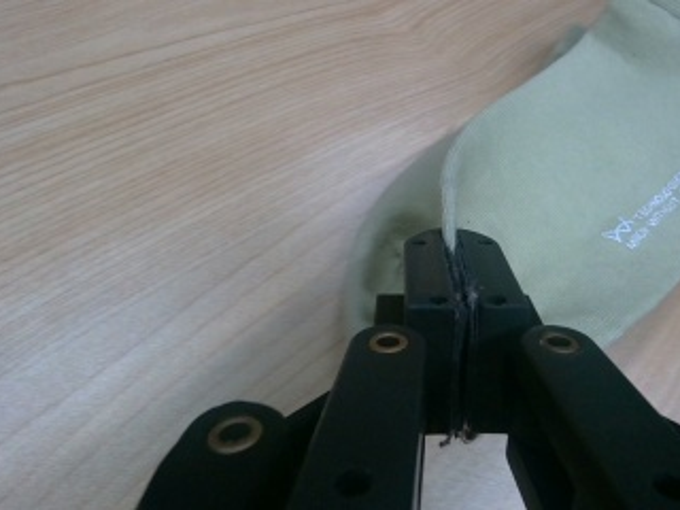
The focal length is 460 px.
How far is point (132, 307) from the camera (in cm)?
12.7
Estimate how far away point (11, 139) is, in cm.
14.0
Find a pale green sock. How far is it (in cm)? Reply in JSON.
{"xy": [610, 168], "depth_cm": 16.3}
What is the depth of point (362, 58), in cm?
18.4
